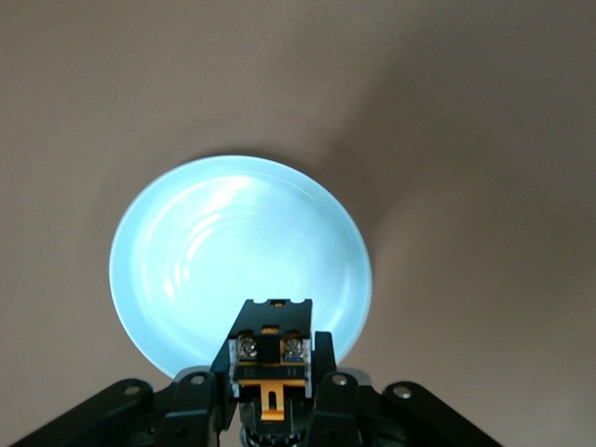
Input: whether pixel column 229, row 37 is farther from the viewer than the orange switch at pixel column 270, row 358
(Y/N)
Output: Y
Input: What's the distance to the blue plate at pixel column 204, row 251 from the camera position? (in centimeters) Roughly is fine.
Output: Maybe 26 centimeters.
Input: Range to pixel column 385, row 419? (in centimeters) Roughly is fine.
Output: About 11 centimeters from the camera.
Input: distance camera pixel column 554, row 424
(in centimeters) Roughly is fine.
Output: About 31 centimeters from the camera.
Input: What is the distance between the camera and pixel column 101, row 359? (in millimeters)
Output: 294 millimeters or so.
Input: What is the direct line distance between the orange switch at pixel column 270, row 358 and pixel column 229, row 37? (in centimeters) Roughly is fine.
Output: About 21 centimeters.
